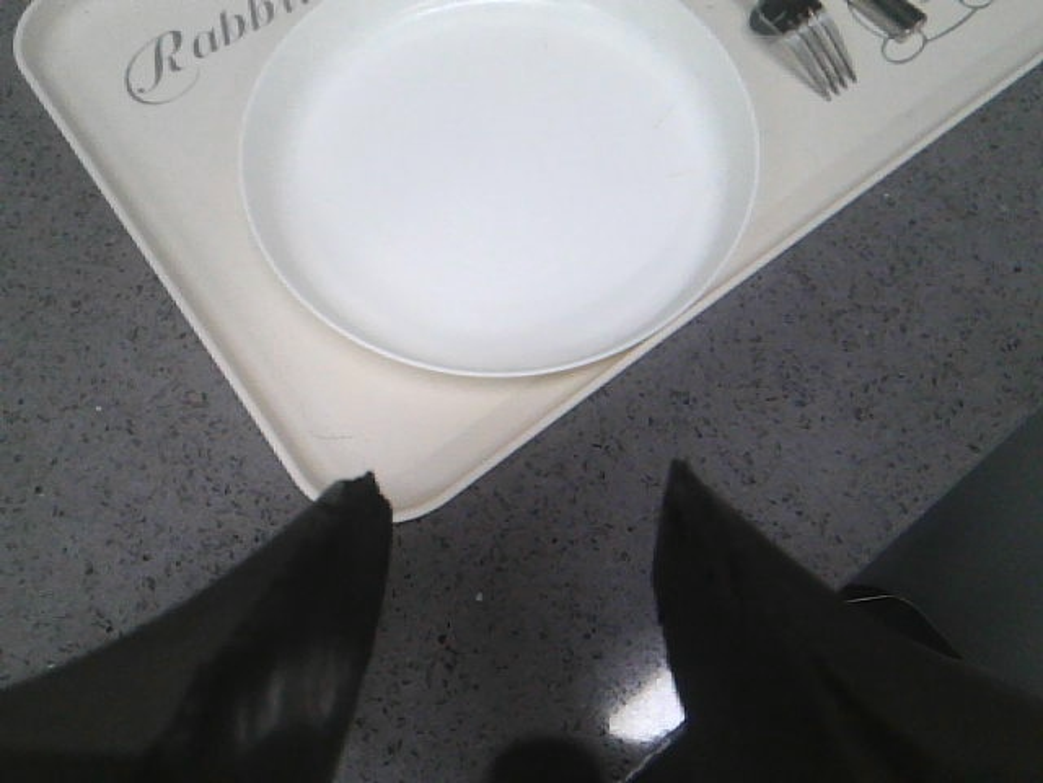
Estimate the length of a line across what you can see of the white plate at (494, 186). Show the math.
Actual span ≈ 18.3 cm
Edge pixels: (243, 187), (753, 187)
Apparent span = 753 - 243 = 510 px
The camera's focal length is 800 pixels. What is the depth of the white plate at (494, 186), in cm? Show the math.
Distance from the camera = focal length · actual span / apparent span = 800 · 18.3 / 510 = 28.7 cm
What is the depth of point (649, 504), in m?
0.262
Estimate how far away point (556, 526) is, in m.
0.259
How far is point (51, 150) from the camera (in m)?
0.316
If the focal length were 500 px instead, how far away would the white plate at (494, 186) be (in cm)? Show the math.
Distance from the camera = focal length · actual span / apparent span = 500 · 18.3 / 510 = 17.9 cm
